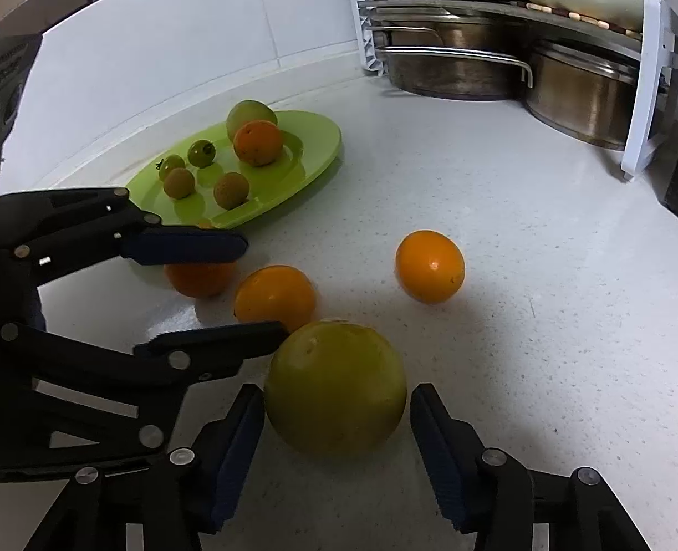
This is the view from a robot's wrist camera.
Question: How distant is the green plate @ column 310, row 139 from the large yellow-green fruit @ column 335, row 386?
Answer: 24.4 centimetres

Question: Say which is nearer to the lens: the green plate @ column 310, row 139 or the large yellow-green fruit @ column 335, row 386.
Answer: the large yellow-green fruit

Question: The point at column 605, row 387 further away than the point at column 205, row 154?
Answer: nope

